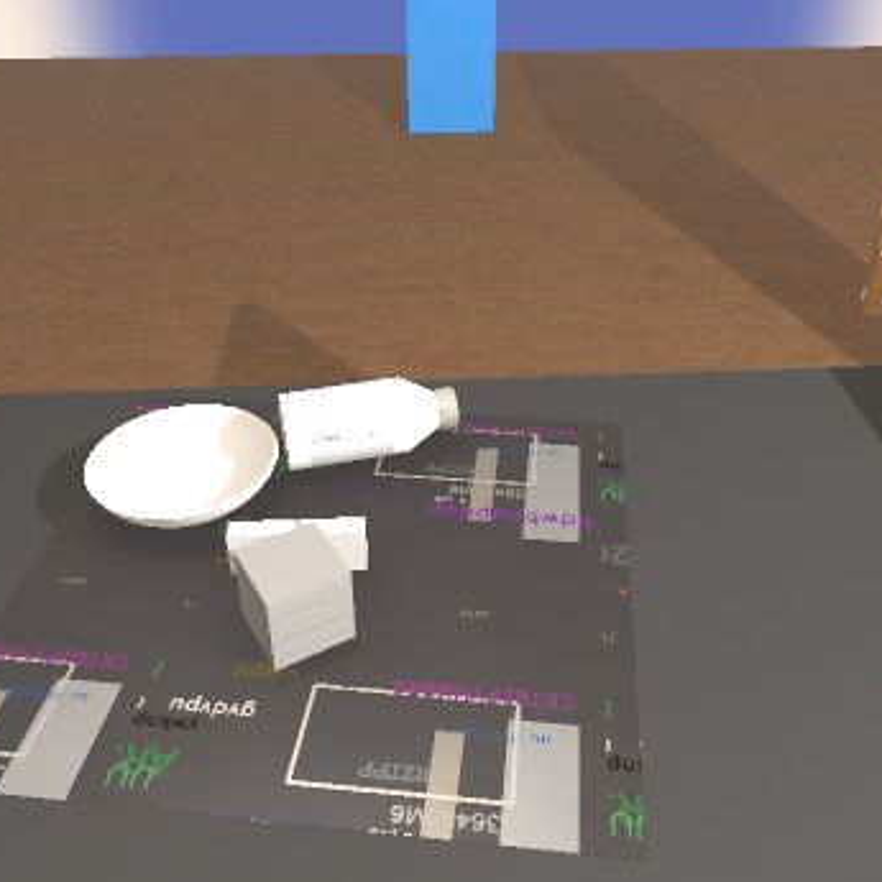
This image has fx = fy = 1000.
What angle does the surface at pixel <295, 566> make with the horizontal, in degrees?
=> 0
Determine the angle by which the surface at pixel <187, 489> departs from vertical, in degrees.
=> 90
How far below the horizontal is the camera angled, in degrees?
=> 36
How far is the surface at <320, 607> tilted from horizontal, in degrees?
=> 90
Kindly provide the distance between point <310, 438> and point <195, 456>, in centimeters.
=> 10
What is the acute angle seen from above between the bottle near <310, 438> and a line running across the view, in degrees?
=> 15
